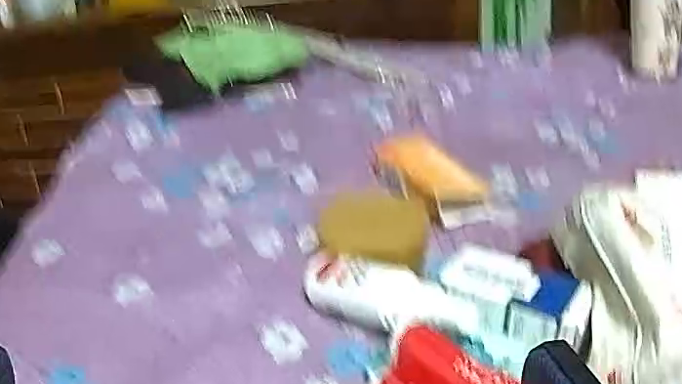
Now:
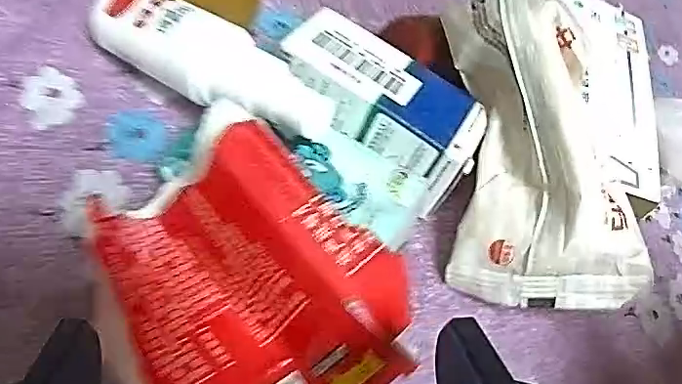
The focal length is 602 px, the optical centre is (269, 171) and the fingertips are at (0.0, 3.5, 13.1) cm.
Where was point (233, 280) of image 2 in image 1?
out of view
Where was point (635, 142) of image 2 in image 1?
out of view
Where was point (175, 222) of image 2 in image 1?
out of view
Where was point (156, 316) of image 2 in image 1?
out of view
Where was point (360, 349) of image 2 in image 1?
out of view
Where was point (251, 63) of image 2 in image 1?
[419, 293]
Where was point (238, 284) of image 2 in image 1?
out of view
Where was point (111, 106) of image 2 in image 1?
[328, 344]
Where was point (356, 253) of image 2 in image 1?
out of view
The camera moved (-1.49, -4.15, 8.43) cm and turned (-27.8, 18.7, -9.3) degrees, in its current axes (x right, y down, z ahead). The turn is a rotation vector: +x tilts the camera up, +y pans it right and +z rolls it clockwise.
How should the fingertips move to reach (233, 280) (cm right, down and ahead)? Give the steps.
Same point in image 1: out of view, so can't triangulate
Depth ~ 16.7 cm
Right of the camera = (x - centre x) * depth / focal length = (233 - 269) * 16.7 / 602 = -1.0 cm
Down from the camera = (y - centre y) * depth / focal length = (280 - 171) * 16.7 / 602 = 3.0 cm
Offset = (right, down, depth) - fingertips = (-1.0, 3.0, 16.7) - (0.0, 3.5, 13.1) = (-1.0, -0.5, 3.6) cm
Between the fingers? no
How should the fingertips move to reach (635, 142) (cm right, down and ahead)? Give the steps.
Same point in image 1: out of view, so can't triangulate
Depth ~ 20.9 cm
Right of the camera ~ 14.7 cm
Down from the camera ~ -1.2 cm
Offset = (right, down, depth) - fingertips = (14.7, -1.2, 20.9) - (0.0, 3.5, 13.1) = (14.7, -4.7, 7.8) cm
Between the fingers? no
